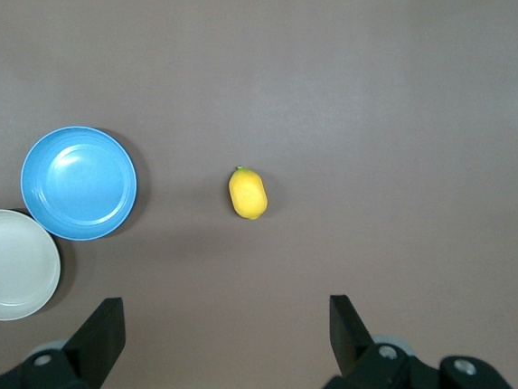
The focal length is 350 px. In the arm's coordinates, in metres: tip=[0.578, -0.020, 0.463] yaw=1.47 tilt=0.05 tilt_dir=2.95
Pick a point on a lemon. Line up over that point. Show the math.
Lemon: at (245, 185)
Spot straight below the gripper: (240, 193)
Gap right in the picture ≈ 0.008 m
Gap up in the picture ≈ 0.014 m
Picture right, in the arm's axes = (cos(yaw), sin(yaw)) = (cos(1.47), sin(1.47)) = (0.101, 0.995)
Picture up, in the arm's axes = (-sin(yaw), cos(yaw)) = (-0.995, 0.101)
Move = gap right * picture right + gap up * picture up = 0.008 * (0.101, 0.995) + 0.014 * (-0.995, 0.101) = (-0.013, 0.009) m
Goal = tip + move = (0.578, -0.020) + (-0.013, 0.009) = (0.565, -0.011) m
Length of the move = sqrt((-0.013)^2 + 0.009^2) = 0.016 m
Lined up to begin with (within 0.02 m)? 0.016 < 0.02, so yes
